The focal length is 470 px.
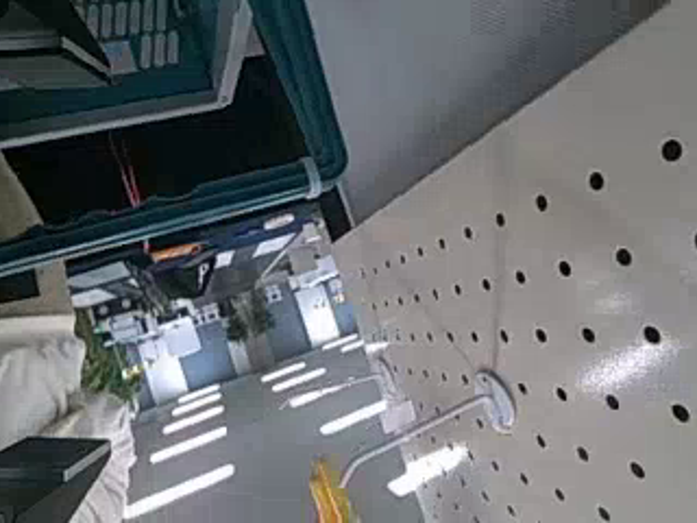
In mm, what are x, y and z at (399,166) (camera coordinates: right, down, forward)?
(39, -72, 360)

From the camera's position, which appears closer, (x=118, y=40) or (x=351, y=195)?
(x=118, y=40)

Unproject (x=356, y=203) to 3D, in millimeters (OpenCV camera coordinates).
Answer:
(7, -57, 467)

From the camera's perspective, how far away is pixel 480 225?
240mm

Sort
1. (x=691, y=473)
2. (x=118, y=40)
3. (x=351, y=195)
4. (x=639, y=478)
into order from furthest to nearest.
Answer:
(x=351, y=195)
(x=118, y=40)
(x=639, y=478)
(x=691, y=473)

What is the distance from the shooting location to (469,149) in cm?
23.1

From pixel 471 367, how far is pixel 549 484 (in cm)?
7.4

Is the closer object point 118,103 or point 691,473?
point 691,473

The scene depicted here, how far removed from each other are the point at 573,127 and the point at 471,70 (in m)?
0.100

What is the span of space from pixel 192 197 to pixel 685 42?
6.41 inches

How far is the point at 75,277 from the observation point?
1541mm

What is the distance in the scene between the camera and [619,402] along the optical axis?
0.188 meters

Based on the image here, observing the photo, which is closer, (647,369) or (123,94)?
(647,369)

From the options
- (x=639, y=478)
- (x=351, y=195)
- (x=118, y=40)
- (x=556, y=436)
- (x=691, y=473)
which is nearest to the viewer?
(x=691, y=473)

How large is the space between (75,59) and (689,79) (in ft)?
0.546

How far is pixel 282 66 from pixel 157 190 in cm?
133.5

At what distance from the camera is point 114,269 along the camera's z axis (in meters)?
1.579

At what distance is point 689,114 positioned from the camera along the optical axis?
5.30 inches

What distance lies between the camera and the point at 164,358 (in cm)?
634.6

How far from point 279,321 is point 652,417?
630.8 cm

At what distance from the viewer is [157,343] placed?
632.7cm

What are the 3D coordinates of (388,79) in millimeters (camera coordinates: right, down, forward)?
(28, -130, 338)

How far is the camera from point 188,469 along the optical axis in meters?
4.486
